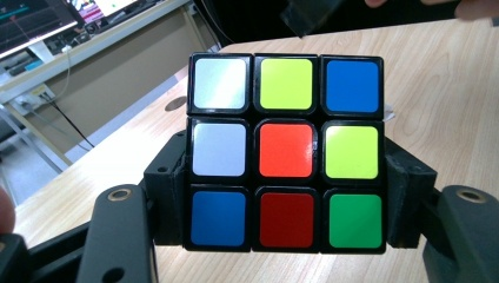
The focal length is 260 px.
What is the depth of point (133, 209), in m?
0.07
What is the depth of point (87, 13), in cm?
166.5
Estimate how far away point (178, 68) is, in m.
1.78
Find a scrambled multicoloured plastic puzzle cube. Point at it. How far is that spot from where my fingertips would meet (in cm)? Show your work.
Where the fingertips would meet: pixel (271, 146), depth ~ 11.2 cm
Scrambled multicoloured plastic puzzle cube: pixel (286, 189), depth ~ 8.0 cm
Forward = object depth - fingertip depth = 8.0 - 11.2 = -3.2 cm
Right of the fingertips ~ 0.2 cm
Down from the fingertips ~ 1.3 cm
Total distance = sqrt(forward**2 + right**2 + down**2) = sqrt((-3.2)**2 + 0.2**2 + 1.3**2) = 3.5 cm
